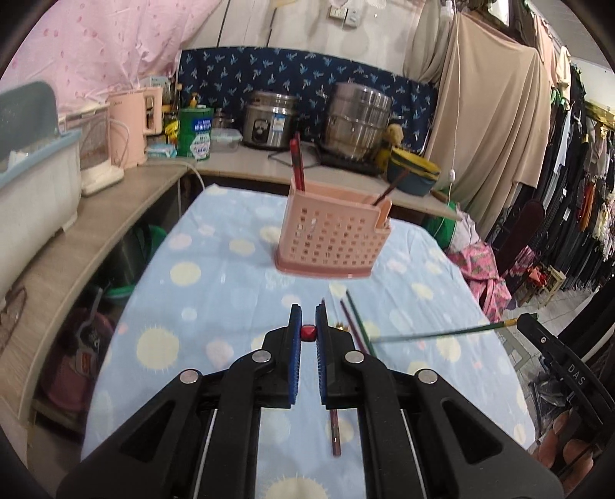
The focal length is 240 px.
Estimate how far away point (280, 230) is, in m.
0.498
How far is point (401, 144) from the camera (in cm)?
102.2
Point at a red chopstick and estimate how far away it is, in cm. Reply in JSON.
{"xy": [308, 332], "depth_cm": 11.3}
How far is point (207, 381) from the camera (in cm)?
6.8
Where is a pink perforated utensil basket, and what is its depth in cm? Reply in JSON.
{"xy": [331, 234], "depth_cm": 36.6}
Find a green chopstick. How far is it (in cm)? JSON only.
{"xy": [444, 334], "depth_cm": 34.3}
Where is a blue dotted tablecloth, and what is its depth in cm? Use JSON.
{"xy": [215, 292], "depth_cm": 33.0}
